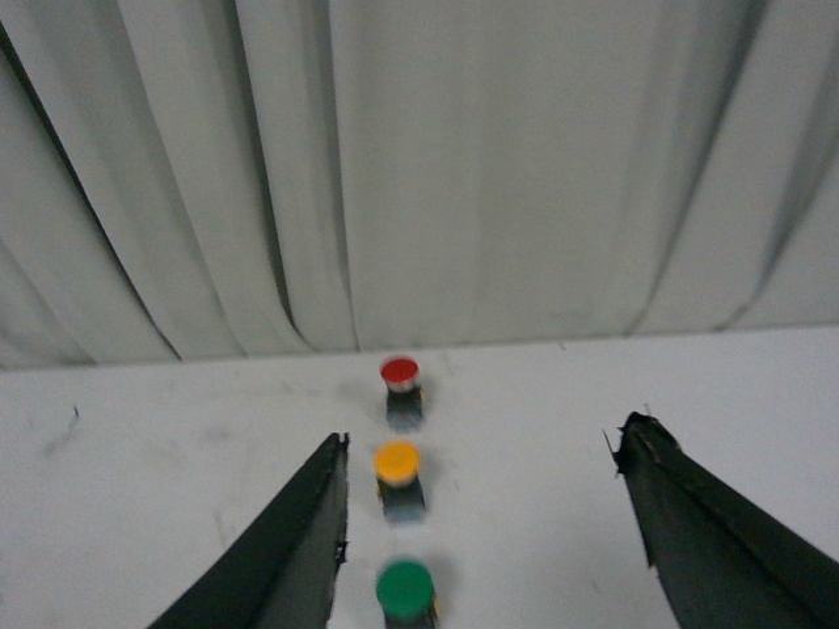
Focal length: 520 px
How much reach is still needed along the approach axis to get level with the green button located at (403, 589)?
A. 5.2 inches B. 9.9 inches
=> A.
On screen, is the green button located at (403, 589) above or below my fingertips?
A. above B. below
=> B.
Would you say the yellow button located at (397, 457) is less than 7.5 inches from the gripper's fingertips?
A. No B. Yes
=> A.
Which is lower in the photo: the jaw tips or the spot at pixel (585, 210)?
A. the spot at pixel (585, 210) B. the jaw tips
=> B.
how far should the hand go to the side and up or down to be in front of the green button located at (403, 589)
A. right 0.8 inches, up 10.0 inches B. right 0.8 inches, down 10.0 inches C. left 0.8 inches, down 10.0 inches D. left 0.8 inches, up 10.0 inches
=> C.
